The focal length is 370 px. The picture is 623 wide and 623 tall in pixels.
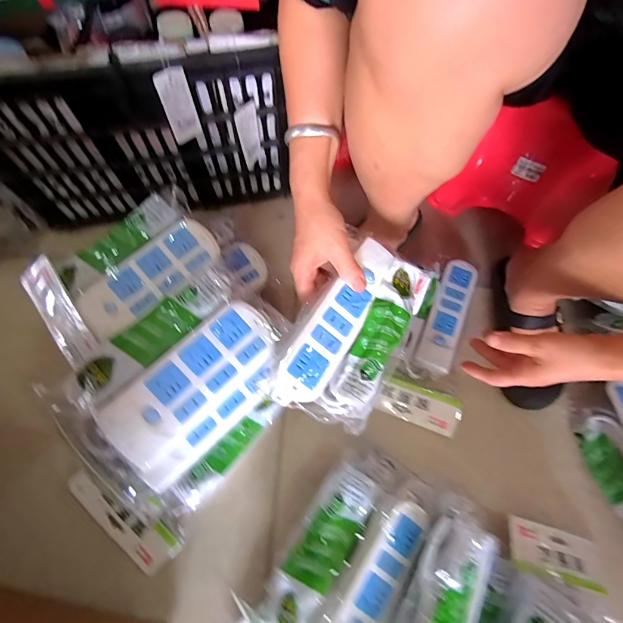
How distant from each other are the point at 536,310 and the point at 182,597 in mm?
590

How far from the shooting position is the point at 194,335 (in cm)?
39.9

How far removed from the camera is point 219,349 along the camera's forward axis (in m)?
0.401

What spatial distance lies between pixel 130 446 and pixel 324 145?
351 mm

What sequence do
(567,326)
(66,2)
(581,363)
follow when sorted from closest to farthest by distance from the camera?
(581,363), (66,2), (567,326)

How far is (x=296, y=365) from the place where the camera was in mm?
364

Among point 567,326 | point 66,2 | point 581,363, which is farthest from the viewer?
point 567,326

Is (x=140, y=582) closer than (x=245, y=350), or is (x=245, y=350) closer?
(x=245, y=350)

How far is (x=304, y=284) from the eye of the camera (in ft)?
1.308

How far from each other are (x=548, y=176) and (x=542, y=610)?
56.2cm

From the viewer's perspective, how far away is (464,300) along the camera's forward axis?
587 millimetres

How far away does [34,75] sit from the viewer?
1.359 feet

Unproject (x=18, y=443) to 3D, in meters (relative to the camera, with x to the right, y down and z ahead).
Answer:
(-0.402, 0.182, 0.516)

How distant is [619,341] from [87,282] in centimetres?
57.7

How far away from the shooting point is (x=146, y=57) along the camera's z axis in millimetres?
424

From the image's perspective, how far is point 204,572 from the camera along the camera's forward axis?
460 millimetres

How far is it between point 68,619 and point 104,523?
3.79 inches

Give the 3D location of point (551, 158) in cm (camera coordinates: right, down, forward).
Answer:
(35.7, -22.8, 54.2)

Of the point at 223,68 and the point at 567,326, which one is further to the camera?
the point at 567,326

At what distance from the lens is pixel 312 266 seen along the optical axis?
392 millimetres

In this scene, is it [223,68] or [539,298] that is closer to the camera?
[223,68]

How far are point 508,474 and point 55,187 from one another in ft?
2.571

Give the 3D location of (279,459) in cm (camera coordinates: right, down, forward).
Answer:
(-4.4, 20.5, 51.3)
